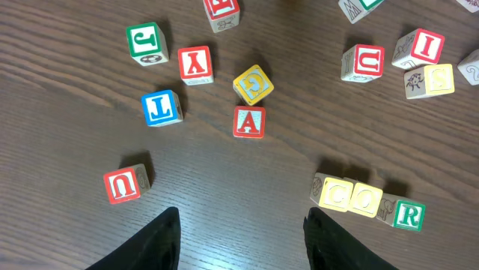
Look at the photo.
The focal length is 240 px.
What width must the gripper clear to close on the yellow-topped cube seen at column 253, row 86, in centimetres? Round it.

3 centimeters

